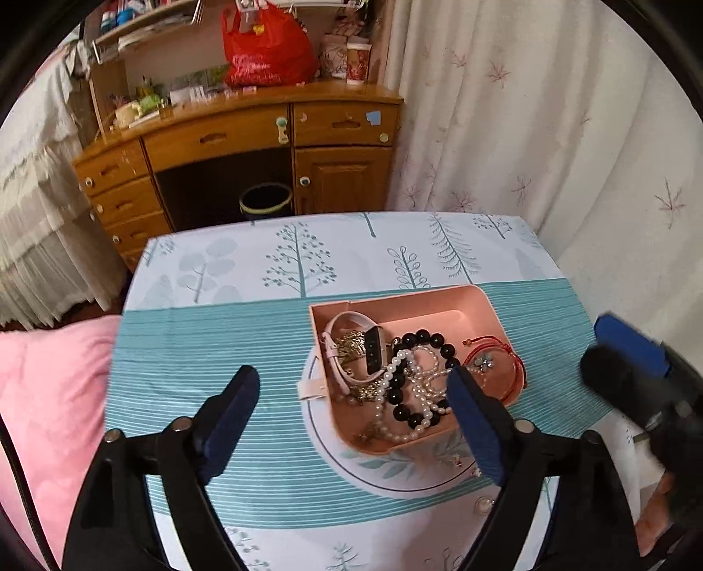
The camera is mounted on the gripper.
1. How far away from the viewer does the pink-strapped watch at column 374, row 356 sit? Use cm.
approx. 23.9 cm
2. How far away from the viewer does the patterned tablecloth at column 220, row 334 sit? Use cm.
approx. 26.1 cm
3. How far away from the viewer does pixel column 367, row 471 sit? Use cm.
approx. 19.6 cm
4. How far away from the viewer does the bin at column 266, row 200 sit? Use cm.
approx. 112.3 cm
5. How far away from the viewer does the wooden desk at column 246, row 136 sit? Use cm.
approx. 68.4 cm
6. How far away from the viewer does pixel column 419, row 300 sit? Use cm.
approx. 26.1 cm
